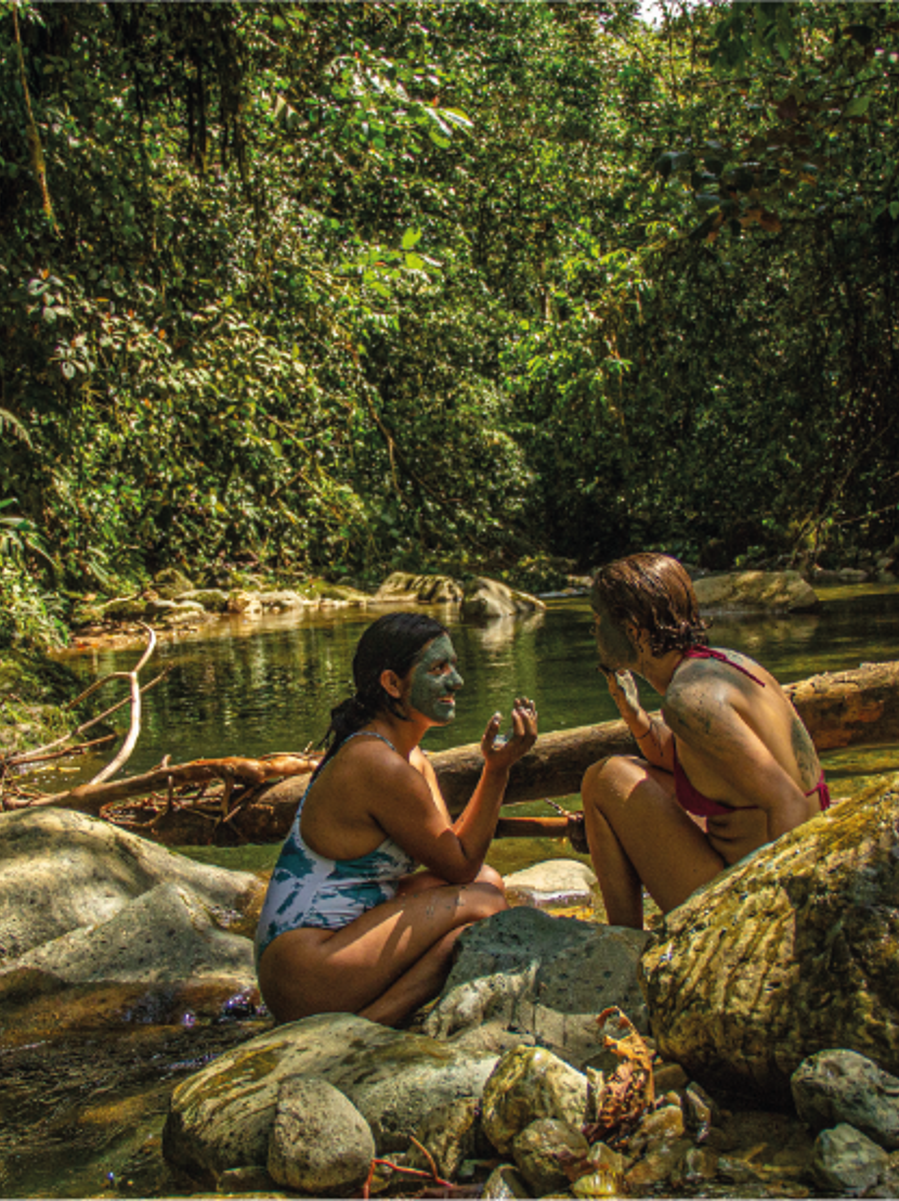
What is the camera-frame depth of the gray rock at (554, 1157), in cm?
254.9
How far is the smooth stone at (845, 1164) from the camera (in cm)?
239.1
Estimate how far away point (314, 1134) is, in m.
2.645
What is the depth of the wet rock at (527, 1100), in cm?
266.6
